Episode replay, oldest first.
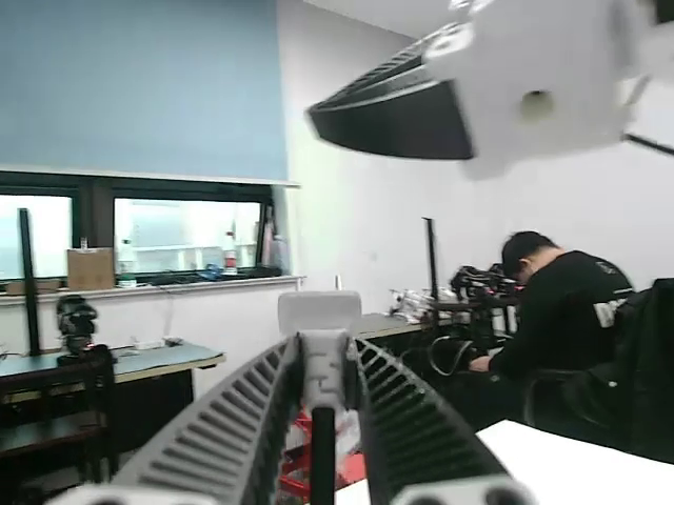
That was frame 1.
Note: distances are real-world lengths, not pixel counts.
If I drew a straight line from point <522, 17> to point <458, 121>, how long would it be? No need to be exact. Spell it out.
Three centimetres
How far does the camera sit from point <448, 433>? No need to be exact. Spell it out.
Nine centimetres
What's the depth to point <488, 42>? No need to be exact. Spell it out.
Twelve centimetres
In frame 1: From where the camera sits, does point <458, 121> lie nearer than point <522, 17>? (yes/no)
No
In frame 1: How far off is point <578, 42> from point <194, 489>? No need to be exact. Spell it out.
Twelve centimetres
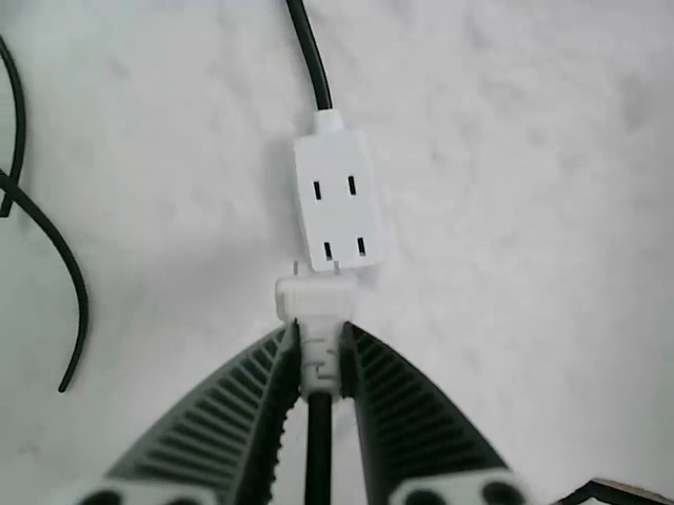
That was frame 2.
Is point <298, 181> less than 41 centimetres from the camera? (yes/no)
Yes
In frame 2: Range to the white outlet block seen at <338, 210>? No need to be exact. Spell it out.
Seventeen centimetres
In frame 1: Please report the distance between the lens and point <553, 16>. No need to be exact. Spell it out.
Eleven centimetres
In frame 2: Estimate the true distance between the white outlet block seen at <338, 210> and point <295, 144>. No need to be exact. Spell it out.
Three centimetres
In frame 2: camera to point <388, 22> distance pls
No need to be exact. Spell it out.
Sixteen centimetres
